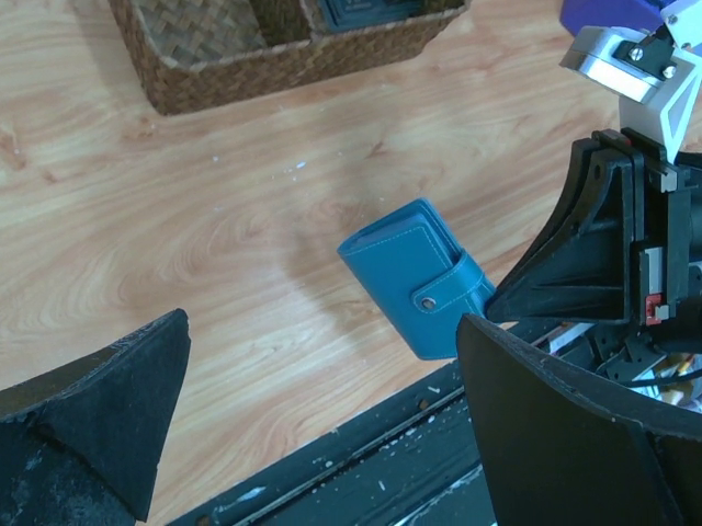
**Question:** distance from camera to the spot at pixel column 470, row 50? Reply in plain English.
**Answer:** Roughly 48.4 centimetres from the viewpoint.

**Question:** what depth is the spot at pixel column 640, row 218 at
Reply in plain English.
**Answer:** 25.5 centimetres.

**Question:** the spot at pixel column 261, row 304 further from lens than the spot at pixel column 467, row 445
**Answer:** No.

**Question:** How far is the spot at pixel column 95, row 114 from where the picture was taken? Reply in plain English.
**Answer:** 33.4 centimetres.

